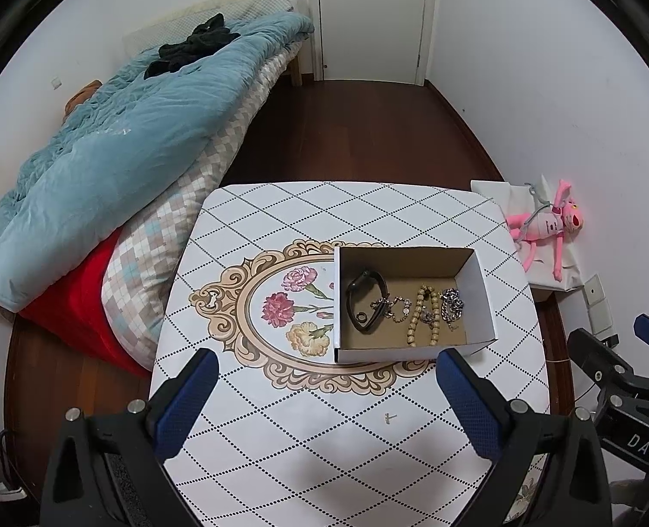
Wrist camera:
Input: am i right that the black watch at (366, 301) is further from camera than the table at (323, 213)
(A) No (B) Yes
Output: A
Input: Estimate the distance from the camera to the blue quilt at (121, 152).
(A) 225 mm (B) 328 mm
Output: B
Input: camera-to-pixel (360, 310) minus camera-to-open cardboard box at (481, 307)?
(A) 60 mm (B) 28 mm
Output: A
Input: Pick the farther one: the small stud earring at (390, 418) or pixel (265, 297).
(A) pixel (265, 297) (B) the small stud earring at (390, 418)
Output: A
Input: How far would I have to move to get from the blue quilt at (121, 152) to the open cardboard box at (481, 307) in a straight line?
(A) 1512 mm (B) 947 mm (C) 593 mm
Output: C
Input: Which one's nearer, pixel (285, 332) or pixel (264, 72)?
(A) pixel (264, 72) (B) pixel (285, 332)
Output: B
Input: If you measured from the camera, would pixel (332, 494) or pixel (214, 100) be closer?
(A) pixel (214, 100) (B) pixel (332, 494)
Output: B
